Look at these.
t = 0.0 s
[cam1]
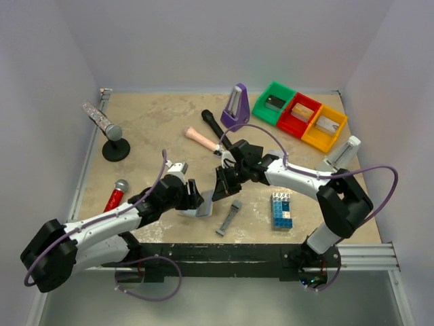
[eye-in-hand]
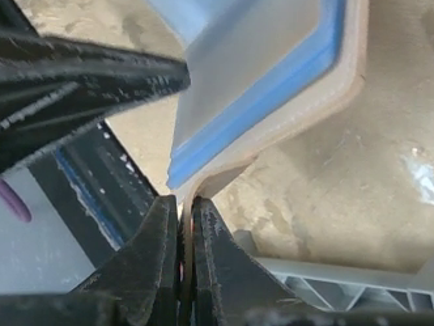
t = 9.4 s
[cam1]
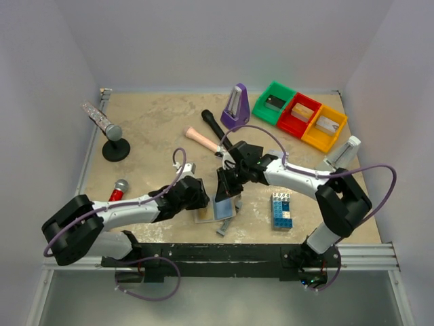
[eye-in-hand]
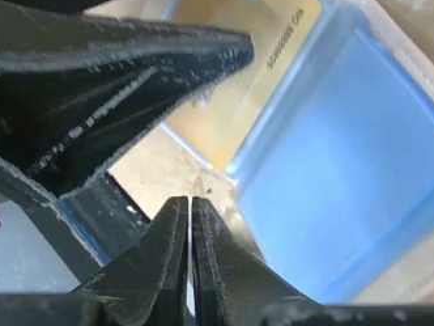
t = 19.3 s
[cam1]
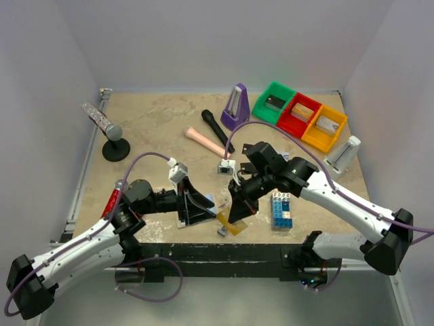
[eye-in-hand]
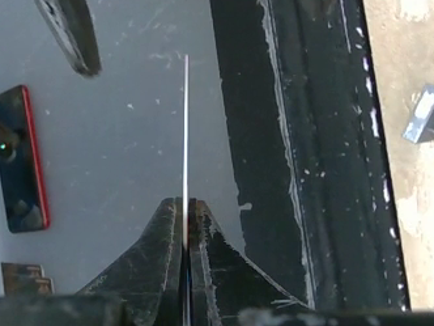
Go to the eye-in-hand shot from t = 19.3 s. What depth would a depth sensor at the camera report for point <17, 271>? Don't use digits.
Twenty-three inches
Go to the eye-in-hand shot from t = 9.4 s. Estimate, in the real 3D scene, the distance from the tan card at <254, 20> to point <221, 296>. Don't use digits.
Five inches
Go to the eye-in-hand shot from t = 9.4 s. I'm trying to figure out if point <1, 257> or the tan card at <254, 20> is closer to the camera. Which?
The tan card at <254, 20>
